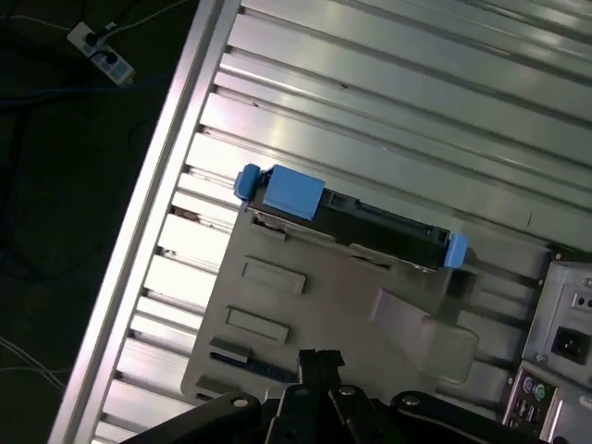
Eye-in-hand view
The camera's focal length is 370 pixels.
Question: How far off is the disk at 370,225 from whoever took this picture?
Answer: Somewhere near 18.4 cm.

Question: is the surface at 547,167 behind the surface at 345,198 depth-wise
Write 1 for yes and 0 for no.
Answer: 1

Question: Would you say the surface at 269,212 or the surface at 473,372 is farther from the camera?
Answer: The surface at 473,372 is farther.

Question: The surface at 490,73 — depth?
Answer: That's 34.4 cm.

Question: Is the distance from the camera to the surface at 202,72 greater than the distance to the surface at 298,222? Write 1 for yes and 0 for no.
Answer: 1

